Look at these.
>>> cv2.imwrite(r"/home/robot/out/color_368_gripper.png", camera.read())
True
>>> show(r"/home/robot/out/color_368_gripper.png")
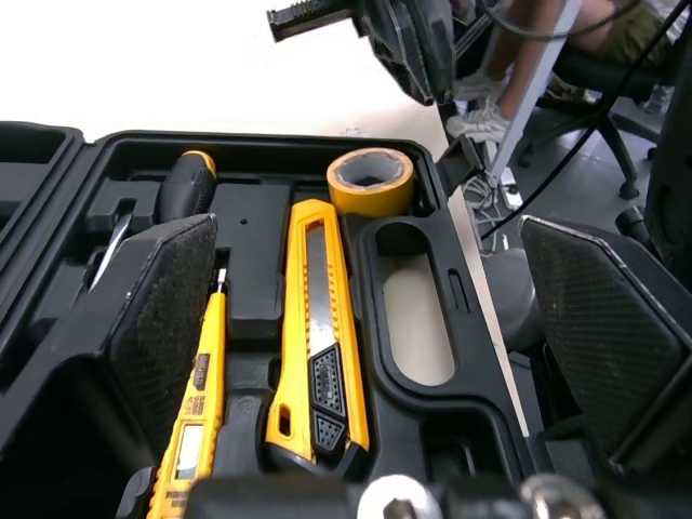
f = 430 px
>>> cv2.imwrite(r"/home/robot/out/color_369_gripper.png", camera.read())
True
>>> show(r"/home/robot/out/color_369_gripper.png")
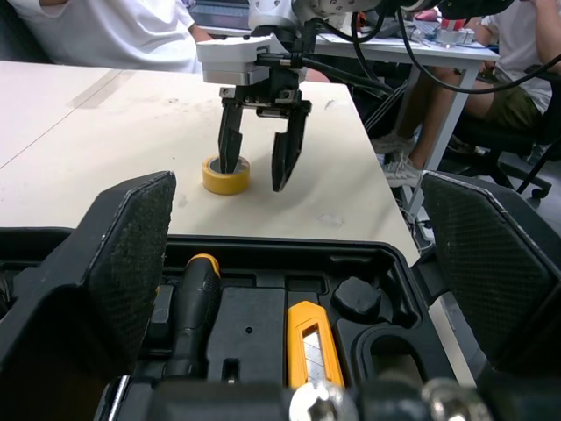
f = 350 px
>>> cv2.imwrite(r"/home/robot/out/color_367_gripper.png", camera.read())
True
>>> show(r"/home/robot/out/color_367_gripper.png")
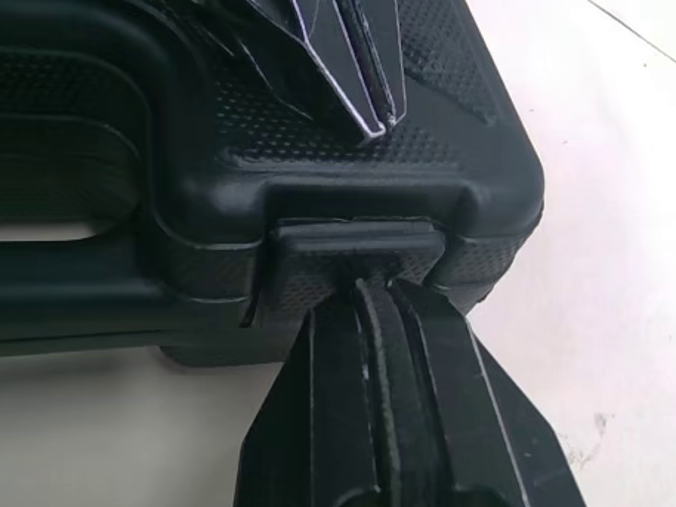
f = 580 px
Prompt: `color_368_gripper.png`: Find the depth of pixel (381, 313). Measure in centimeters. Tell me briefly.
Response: The scene depth at pixel (381, 313) is 17.6 centimeters.

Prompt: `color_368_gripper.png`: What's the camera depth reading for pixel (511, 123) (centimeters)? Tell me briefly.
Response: The scene depth at pixel (511, 123) is 130.5 centimeters.

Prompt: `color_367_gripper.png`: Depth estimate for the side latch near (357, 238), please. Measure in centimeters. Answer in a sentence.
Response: Seen from the camera, the side latch near (357, 238) lies at a depth of 8.5 centimeters.

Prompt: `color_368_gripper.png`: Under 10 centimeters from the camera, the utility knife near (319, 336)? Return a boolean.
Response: false

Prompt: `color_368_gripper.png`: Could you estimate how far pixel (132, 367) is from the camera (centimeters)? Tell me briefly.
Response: Pixel (132, 367) is at a depth of 6.0 centimeters.

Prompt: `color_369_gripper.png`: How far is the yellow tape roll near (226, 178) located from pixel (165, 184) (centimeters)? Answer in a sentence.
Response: The yellow tape roll near (226, 178) and pixel (165, 184) are 24.6 centimeters apart.

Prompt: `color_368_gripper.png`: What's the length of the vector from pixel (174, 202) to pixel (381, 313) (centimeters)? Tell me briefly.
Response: Going straight from pixel (174, 202) to pixel (381, 313) covers 11.6 centimeters.

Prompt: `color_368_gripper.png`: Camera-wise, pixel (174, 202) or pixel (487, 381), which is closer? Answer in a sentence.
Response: The nearer to the camera, of pixel (174, 202) and pixel (487, 381), is pixel (487, 381).

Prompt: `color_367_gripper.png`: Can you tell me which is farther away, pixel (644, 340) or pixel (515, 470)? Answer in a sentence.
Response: In terms of distance to the camera, between pixel (644, 340) and pixel (515, 470) the larger belongs to pixel (644, 340).

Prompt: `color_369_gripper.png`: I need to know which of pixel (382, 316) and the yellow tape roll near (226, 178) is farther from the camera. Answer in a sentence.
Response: Ranking pixel (382, 316) and the yellow tape roll near (226, 178) by depth, the farther comes out as the yellow tape roll near (226, 178).

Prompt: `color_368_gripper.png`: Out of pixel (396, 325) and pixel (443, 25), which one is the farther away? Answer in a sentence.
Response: Between pixel (396, 325) and pixel (443, 25), the greater distance from the camera belongs to pixel (396, 325).

